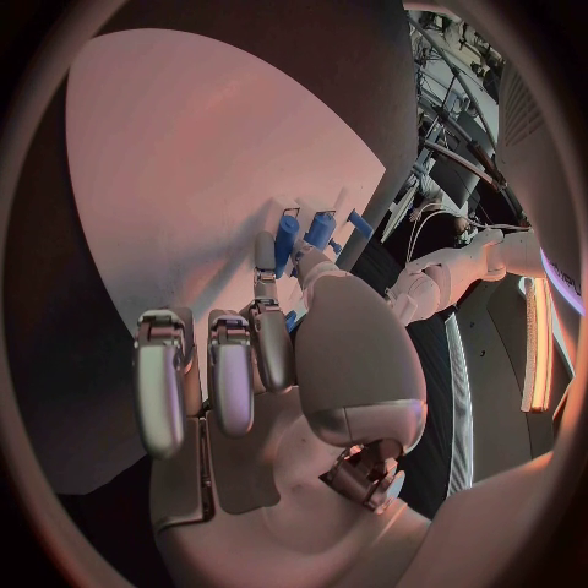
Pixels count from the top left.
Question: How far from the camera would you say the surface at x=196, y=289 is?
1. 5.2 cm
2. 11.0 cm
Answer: 2

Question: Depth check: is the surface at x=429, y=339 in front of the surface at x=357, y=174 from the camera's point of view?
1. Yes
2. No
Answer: 2

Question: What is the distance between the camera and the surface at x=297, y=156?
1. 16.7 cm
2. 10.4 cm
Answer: 2

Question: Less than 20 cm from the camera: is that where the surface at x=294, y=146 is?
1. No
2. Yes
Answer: 2

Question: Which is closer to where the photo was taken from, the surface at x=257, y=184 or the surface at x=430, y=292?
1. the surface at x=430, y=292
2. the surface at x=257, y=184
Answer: 2

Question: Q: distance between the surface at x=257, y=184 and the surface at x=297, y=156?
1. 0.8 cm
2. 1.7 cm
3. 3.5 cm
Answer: 3

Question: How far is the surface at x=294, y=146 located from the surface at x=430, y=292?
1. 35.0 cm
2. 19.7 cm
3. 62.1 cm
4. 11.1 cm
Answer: 1

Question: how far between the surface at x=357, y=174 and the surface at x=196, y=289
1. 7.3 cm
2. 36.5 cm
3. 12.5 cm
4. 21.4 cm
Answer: 4

